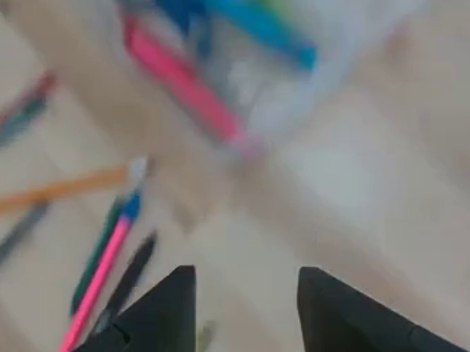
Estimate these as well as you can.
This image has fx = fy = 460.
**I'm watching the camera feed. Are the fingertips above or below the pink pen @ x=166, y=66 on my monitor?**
Below.

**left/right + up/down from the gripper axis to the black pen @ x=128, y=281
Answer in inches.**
Left by 2.5 inches, down by 4.2 inches.

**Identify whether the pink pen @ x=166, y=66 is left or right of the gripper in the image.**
Left.

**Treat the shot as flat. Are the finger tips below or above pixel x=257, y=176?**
Below.

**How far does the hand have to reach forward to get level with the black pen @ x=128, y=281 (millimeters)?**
185 millimeters.

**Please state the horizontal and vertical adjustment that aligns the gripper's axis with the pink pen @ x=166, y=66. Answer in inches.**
Left by 1.5 inches, up by 1.3 inches.

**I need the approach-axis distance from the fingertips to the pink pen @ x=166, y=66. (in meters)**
0.259 meters.

